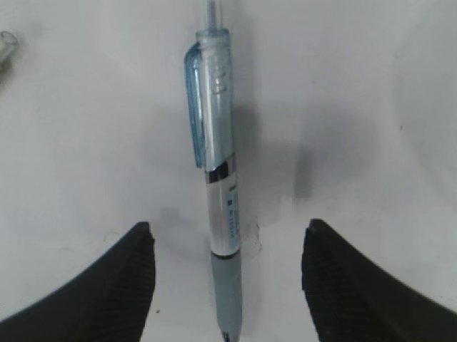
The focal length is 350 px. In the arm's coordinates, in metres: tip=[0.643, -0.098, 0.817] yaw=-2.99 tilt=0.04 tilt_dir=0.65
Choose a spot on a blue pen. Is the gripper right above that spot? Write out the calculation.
Blue pen: pixel (218, 172)
Spot straight below the gripper: (227, 209)
Error right in the picture ≈ -0.004 m
Error up in the picture ≈ 0.016 m
Picture right, in the arm's axes = (cos(yaw), sin(yaw)) = (cos(-2.99), sin(-2.99)) = (-0.989, -0.151)
Picture up, in the arm's axes = (-sin(yaw), cos(yaw)) = (0.151, -0.989)
Move = error right × picture right + error up × picture up = -0.004 × (-0.989, -0.151) + 0.016 × (0.151, -0.989) = (0.006, -0.015) m
New position = tip + move = (0.643, -0.098) + (0.006, -0.015) = (0.649, -0.113) m
Distance to move = √(0.006² + (-0.015)²) = 0.016 m
Lined up (within 0.02 m)? 0.016 < 0.02, so yes
